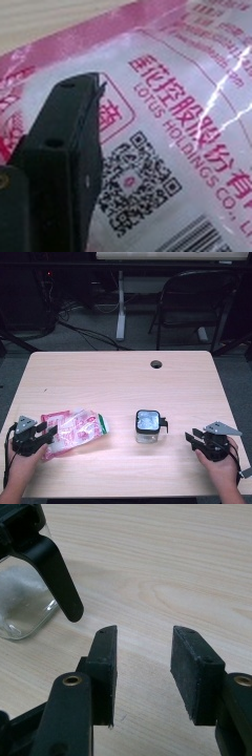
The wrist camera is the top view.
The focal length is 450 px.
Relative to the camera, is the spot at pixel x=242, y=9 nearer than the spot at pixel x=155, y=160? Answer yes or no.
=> No.
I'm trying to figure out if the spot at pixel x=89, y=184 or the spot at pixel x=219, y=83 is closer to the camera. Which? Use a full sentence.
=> Of the spot at pixel x=89, y=184 and the spot at pixel x=219, y=83, the camera is closer to the spot at pixel x=89, y=184.
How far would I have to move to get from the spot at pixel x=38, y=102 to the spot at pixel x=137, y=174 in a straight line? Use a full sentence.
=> The actual distance between the spot at pixel x=38, y=102 and the spot at pixel x=137, y=174 is close to 4.4 cm.
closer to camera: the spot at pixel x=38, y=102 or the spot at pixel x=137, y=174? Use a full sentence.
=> From the camera's viewpoint, the closer of the spot at pixel x=38, y=102 and the spot at pixel x=137, y=174 is the spot at pixel x=137, y=174.
